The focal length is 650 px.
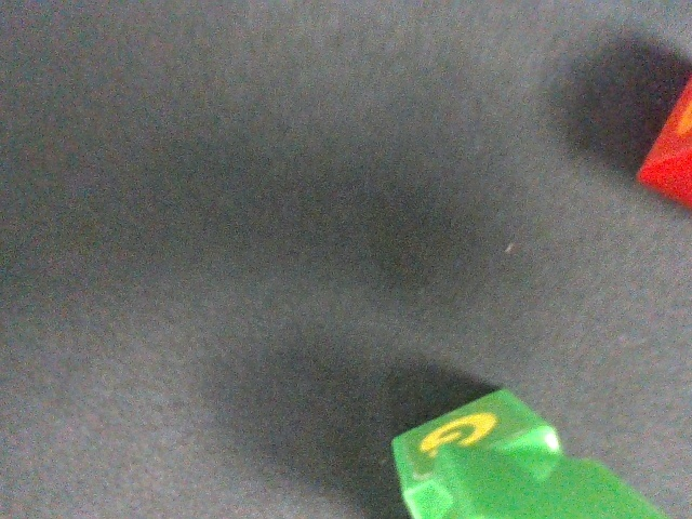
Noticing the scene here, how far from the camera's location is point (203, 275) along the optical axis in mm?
163

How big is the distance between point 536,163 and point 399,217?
0.036 metres

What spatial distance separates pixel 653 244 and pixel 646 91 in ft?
0.121

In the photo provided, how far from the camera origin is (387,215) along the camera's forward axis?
0.530 ft

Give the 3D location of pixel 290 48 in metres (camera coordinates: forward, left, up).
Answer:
(0.161, 0.014, 0.052)

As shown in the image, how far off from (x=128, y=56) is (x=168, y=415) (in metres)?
0.089

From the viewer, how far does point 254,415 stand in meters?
0.163

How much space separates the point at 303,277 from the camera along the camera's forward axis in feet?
0.533

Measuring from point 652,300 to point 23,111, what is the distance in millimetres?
160

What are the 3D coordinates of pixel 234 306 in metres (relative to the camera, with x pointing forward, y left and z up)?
(0.163, 0.028, -0.011)

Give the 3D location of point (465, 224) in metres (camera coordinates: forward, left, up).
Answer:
(0.161, -0.029, 0.009)

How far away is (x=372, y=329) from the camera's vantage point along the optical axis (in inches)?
6.39

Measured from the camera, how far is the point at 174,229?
0.534 feet

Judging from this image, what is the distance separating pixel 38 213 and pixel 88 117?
0.087 ft

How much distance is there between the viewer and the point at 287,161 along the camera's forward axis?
0.162m

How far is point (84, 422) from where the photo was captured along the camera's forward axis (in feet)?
0.539

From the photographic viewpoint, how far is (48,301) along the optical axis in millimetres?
164

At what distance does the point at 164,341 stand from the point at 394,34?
94mm
